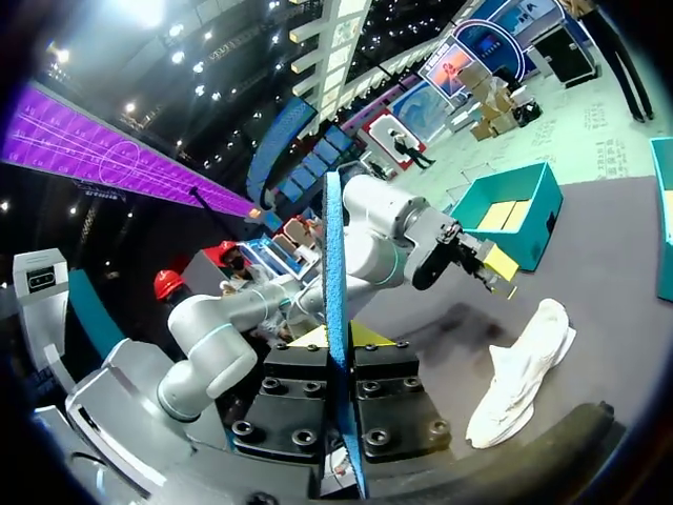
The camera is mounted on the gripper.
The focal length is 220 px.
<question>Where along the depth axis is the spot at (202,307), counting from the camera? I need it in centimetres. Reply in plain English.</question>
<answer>Maybe 35 cm.</answer>
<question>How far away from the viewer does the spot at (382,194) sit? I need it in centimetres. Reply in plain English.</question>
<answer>Somewhere near 41 cm.</answer>
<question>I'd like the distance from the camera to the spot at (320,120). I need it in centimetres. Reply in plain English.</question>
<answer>I'd estimate 771 cm.</answer>
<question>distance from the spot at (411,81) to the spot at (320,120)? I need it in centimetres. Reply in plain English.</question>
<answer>Just about 416 cm.</answer>
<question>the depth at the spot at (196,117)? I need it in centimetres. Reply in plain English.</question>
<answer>That's 457 cm.</answer>
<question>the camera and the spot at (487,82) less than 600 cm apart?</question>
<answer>Yes</answer>
